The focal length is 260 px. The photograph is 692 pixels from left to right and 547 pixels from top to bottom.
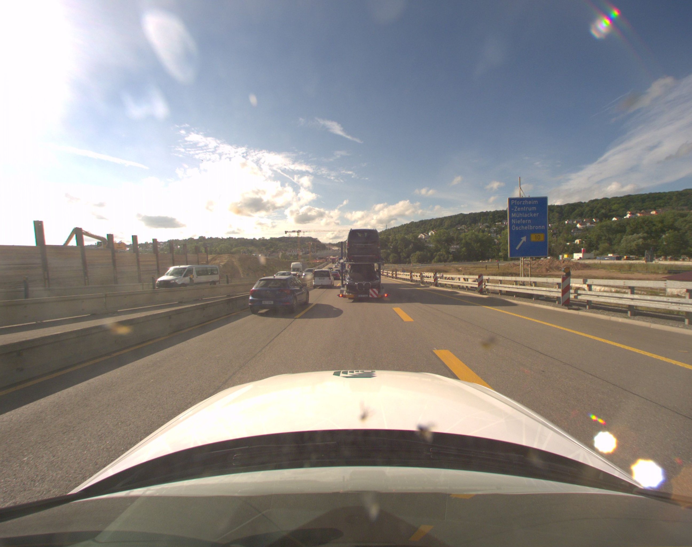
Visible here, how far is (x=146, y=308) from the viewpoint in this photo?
11.9 metres

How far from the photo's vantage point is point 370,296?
42.5ft

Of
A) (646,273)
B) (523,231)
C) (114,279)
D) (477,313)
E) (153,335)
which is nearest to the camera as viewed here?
(153,335)

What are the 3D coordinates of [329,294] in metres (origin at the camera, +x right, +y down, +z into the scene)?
(-1.46, 1.55, 18.00)

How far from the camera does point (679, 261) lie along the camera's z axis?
7990 cm

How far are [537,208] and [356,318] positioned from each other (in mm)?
11307

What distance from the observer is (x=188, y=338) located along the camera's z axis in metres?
6.25

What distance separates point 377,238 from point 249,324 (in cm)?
788

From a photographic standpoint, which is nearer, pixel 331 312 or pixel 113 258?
pixel 331 312

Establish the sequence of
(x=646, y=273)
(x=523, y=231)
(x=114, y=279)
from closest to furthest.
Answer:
1. (x=523, y=231)
2. (x=114, y=279)
3. (x=646, y=273)

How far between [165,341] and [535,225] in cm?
1582

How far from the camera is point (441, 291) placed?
62.0 ft

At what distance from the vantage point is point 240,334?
6637mm

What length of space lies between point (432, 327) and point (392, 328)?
3.53 ft

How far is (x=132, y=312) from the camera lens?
10.7 meters

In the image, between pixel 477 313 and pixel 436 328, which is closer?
pixel 436 328

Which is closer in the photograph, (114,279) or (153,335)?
(153,335)

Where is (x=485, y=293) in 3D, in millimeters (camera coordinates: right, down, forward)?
(7869, 1273, 15135)

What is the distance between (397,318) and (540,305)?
6.29m

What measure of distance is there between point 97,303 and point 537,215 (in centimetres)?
2007

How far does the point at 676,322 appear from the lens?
6.69 meters

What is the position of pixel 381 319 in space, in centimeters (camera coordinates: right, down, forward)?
(100, 151, 844)

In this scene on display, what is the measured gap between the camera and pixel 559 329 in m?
6.50
